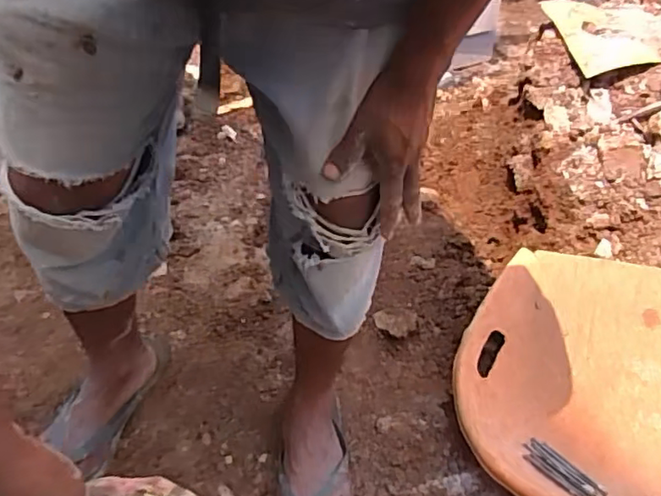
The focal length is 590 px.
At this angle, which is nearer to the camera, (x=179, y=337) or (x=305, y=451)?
(x=305, y=451)

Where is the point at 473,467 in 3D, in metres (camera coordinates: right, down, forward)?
(0.222, 0.335, 0.881)

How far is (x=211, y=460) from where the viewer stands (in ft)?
3.026

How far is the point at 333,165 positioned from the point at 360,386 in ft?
1.802

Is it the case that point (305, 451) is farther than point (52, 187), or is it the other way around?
point (305, 451)

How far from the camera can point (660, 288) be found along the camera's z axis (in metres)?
0.861

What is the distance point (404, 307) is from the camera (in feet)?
3.560

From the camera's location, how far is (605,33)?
1.124 metres

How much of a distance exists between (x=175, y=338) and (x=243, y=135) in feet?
2.091

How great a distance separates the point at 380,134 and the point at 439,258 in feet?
2.330

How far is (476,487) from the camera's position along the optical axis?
86.1 centimetres

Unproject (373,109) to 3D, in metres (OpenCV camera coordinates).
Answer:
(0.041, -0.125, 0.525)

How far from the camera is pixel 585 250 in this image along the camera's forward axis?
0.972m

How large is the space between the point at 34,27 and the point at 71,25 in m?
0.029

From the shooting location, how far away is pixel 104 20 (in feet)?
1.607

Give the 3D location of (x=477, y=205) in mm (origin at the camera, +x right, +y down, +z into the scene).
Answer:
(331, -96, 1262)

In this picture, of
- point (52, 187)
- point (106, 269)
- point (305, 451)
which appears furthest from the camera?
point (305, 451)

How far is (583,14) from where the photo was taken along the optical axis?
1.140 meters

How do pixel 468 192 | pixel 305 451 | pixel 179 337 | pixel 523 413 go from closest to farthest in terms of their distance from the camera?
pixel 305 451
pixel 523 413
pixel 179 337
pixel 468 192

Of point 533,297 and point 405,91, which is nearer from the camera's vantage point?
point 405,91

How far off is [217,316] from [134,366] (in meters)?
0.189

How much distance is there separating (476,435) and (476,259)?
16.40 inches

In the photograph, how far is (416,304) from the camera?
1.099 meters
